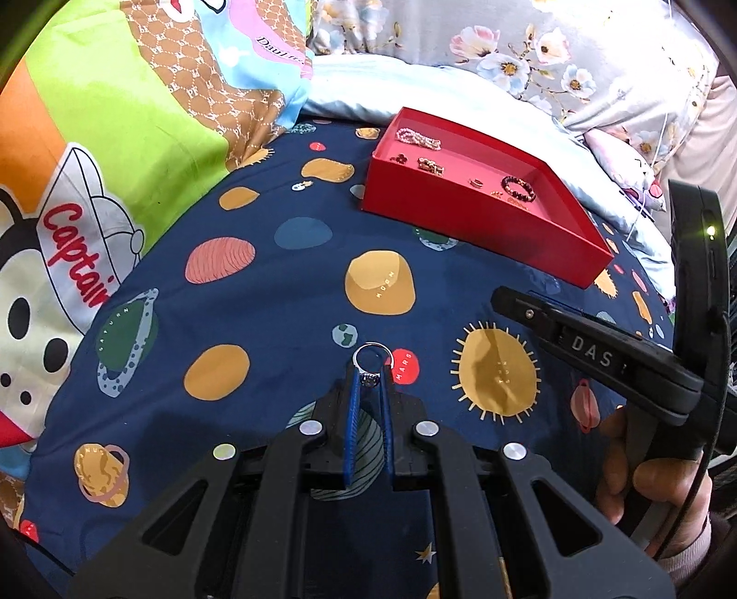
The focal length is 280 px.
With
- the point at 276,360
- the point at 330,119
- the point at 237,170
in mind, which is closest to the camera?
the point at 276,360

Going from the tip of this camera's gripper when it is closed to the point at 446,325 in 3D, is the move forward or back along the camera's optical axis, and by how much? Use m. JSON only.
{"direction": "forward", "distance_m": 0.041}

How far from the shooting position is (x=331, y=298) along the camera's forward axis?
0.539 feet

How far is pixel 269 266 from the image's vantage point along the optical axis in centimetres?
16.9

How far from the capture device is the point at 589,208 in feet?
1.355

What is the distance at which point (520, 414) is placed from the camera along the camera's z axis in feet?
0.465

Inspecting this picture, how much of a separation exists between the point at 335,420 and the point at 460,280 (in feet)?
0.475

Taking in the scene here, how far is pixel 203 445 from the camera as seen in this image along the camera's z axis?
0.098 metres

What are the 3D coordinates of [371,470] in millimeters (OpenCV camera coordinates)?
(1, 77, 111)

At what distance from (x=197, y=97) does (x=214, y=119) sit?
0.037m

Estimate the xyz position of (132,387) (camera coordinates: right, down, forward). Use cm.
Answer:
(-12.1, 4.5, 10.2)

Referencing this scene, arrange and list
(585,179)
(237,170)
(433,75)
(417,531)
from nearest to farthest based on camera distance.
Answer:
(417,531), (237,170), (585,179), (433,75)

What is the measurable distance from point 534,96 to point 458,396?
1.311m

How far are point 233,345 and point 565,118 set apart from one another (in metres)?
1.427

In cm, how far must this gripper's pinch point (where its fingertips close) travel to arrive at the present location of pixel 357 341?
2.5

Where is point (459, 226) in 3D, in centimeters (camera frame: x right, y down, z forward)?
(7.3, -5.9, 21.5)

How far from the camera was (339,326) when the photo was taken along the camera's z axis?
0.154m

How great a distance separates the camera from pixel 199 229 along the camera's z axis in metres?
0.181

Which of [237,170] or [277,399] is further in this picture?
[237,170]

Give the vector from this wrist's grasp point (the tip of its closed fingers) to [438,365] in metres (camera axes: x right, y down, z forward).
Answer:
(0.039, 0.002, 0.022)

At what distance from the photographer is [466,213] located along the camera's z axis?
20.5 centimetres

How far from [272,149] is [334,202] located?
137mm

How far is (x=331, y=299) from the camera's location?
0.164 meters

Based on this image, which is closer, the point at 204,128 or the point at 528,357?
the point at 528,357

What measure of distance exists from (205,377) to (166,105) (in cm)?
23.0

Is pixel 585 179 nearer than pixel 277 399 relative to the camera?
No

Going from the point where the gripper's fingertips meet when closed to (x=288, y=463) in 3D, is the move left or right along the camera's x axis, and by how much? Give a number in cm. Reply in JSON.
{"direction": "left", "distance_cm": 2.1}
